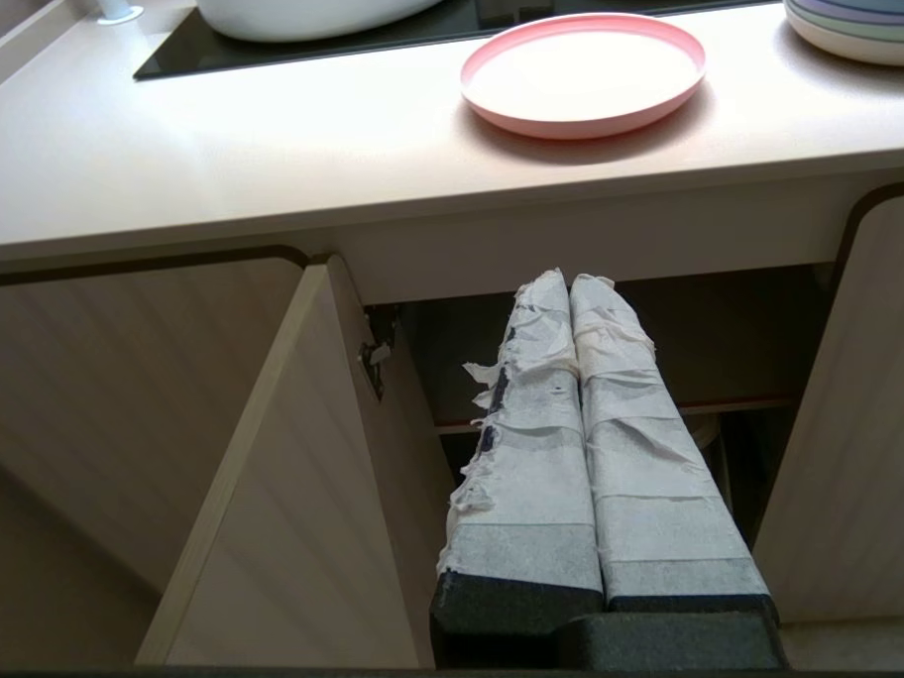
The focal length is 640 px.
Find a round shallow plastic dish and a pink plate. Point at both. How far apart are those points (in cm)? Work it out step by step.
Round shallow plastic dish: pixel (854, 48), depth ≈ 48.7 cm
Pink plate: pixel (581, 74), depth ≈ 55.2 cm
Difference across the image ≈ 20.4 cm
Depth difference = 55.2 − 48.7 = 6.5 cm
Total distance = √(difference across the image² + depth difference²) = √(20.4² + 6.5²) = 21.4 cm
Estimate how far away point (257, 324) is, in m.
0.52
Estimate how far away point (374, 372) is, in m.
0.55
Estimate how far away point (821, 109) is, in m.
0.47
